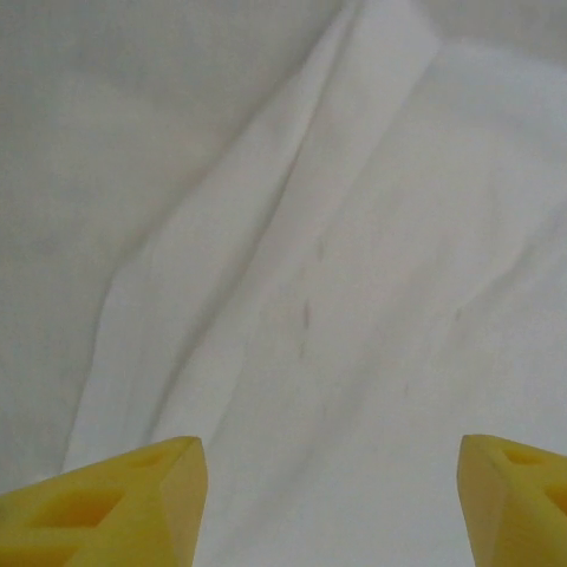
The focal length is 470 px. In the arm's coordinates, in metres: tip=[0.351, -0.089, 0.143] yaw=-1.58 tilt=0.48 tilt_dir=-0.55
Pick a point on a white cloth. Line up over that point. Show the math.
White cloth: at (450, 239)
Where the gripper would land: (258, 351)
Error right in the picture ≈ 0.096 m
Error up in the picture ≈ 0.052 m
Picture right, in the arm's axes = (cos(yaw), sin(yaw)) = (cos(-1.58), sin(-1.58)) = (-0.009, -1.000)
Picture up, in the arm's axes = (-sin(yaw), cos(yaw)) = (1.000, -0.009)
Move = error right × picture right + error up × picture up = 0.096 × (-0.009, -1.000) + 0.052 × (1.000, -0.009) = (0.051, -0.096) m
Target = tip + move = (0.351, -0.089) + (0.051, -0.096) = (0.402, -0.185) m
Distance to move = √(0.051² + (-0.096)²) = 0.109 m
Lined up to begin with (within 0.02 m)? 0.109 ≥ 0.02, so no
